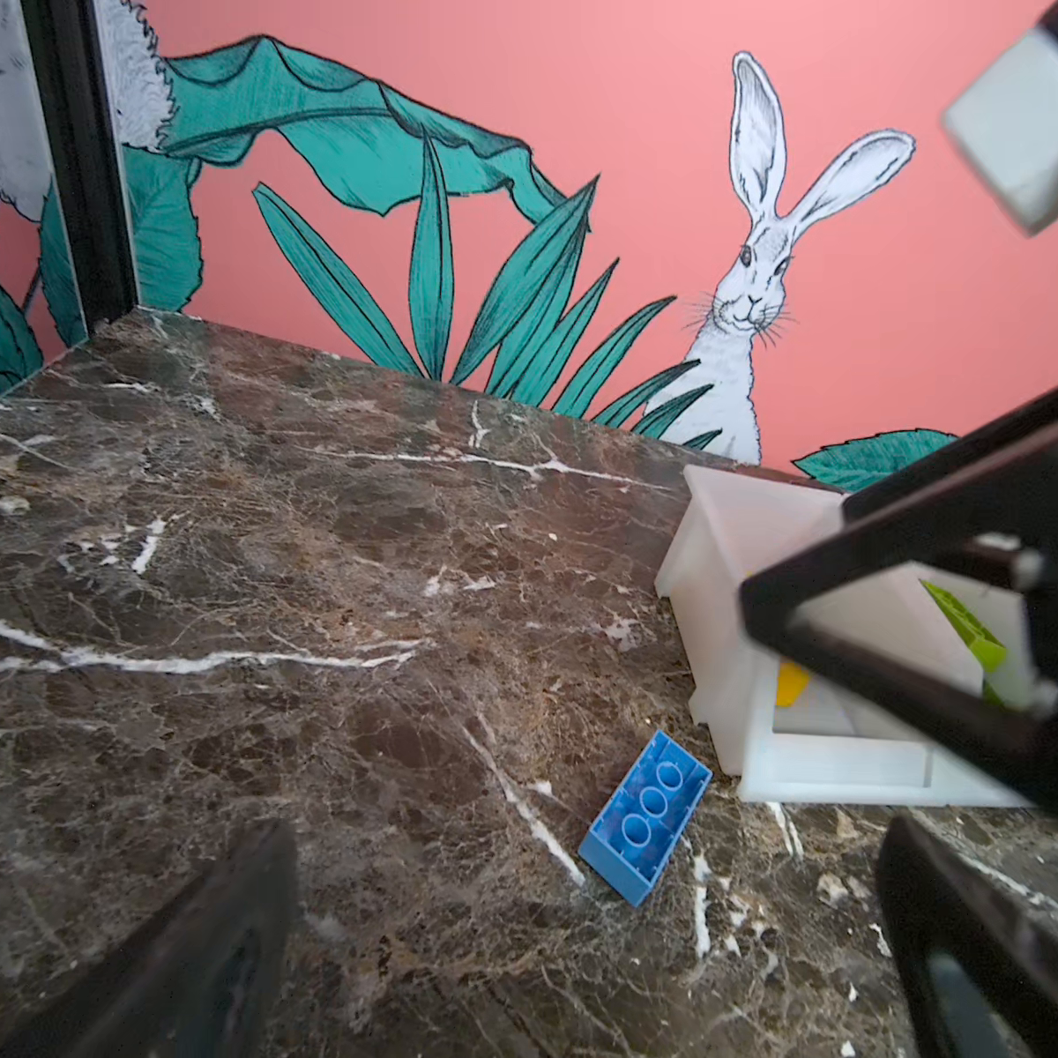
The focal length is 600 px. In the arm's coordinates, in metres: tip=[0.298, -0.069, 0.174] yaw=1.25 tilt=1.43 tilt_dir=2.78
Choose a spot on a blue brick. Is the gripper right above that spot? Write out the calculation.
Blue brick: at (629, 843)
Where the gripper would land: below the image
Gap right in the image ~ 0.066 m
Gap up in the image ~ 0.080 m
Image right, in the arm's axes = (cos(yaw), sin(yaw)) = (cos(1.25), sin(1.25)) = (0.315, 0.949)
Image up, in the arm's axes = (-sin(yaw), cos(yaw)) = (-0.949, 0.315)
Move = gap right * image right + gap up * image up = 0.066 * (0.315, 0.949) + 0.080 * (-0.949, 0.315) = (-0.055, 0.088) m
Goal = tip + move = (0.298, -0.069) + (-0.055, 0.088) = (0.243, 0.019) m
Length of the move = sqrt((-0.055)**2 + 0.088**2) = 0.104 m
Lined up (within 0.02 m)? 0.104 >= 0.02, so no
